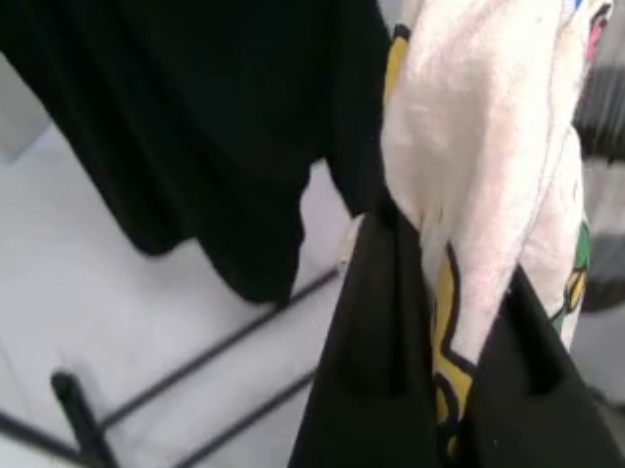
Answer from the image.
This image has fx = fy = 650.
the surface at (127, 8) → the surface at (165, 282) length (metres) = 0.853
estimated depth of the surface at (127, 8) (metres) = 0.477
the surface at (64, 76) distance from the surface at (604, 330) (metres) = 0.937
